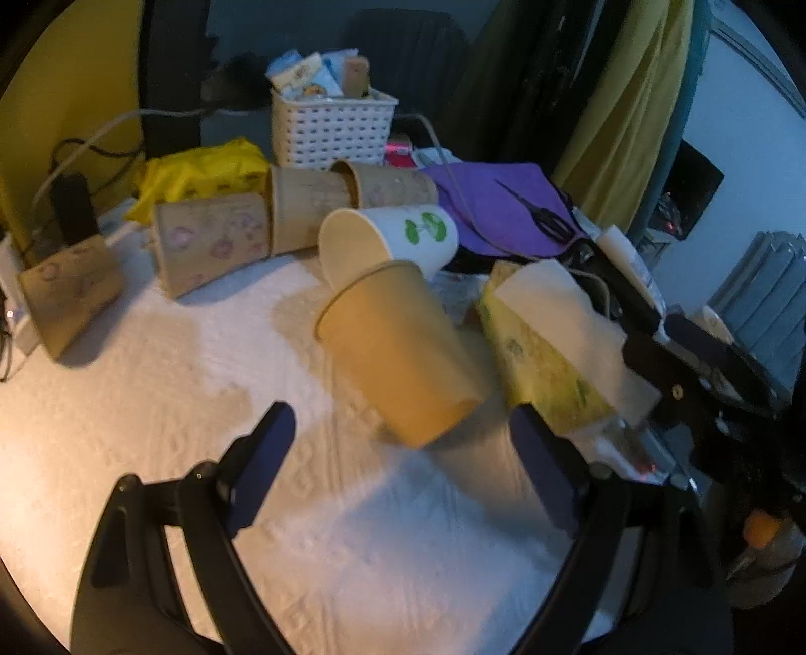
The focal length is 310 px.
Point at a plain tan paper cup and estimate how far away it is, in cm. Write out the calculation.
Position in the image: (384, 328)
Endpoints: (351, 283), (459, 422)
Apparent span = √((459 - 351)² + (422 - 283)²) = 176 px
Actual span ≈ 8.0 cm
Depth = focal length · actual span / apparent span = 310 · 8.0 / 176 = 14.1 cm
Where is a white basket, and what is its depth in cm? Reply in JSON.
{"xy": [315, 133], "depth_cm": 20.7}
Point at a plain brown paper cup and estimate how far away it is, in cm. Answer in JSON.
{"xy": [303, 196], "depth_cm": 19.2}
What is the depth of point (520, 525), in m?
0.140
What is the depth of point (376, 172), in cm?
21.7
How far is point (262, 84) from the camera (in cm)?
25.4
